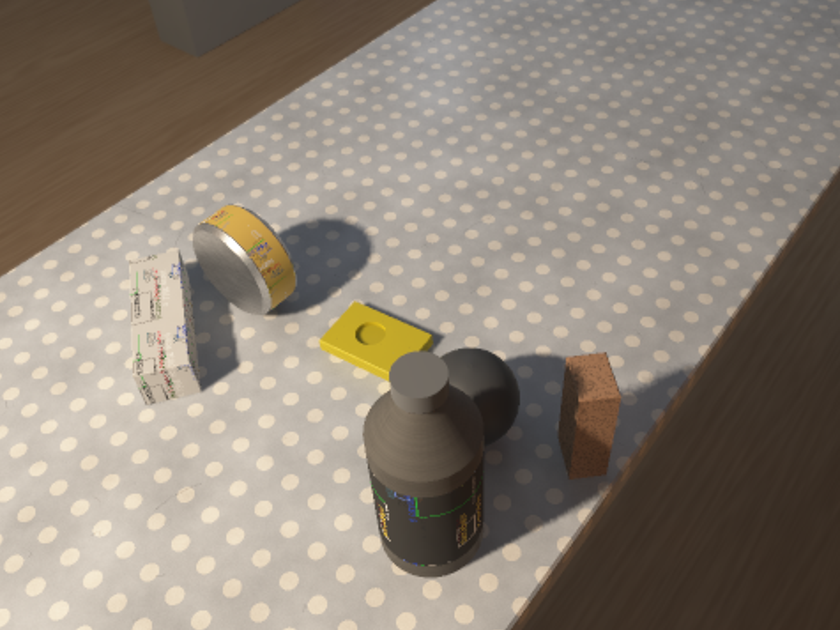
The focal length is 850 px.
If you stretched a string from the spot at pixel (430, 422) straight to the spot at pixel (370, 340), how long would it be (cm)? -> 21.7 cm
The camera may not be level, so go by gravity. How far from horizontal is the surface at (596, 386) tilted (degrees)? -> 0°
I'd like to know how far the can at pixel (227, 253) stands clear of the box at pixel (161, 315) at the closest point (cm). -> 1.3 cm
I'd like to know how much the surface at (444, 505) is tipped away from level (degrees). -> 90°
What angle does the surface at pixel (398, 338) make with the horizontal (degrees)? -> 0°
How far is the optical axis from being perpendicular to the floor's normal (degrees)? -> 48°
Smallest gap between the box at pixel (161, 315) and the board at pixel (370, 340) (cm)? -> 9.1 cm
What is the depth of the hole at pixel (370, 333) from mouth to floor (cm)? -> 0.4 cm
